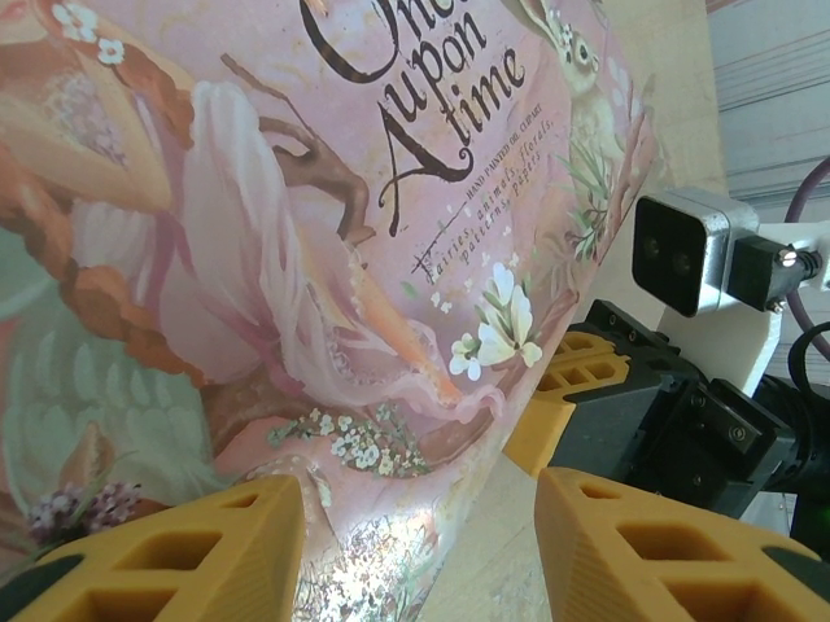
To grasp the tin at column 324, row 259, the jaws have to slide left.
For the fingers to point right at the tin at column 324, row 259, the wrist-cam view says move up.
The tin at column 324, row 259 lies ahead of the gripper tips, along the gripper axis, by 3.1 cm.
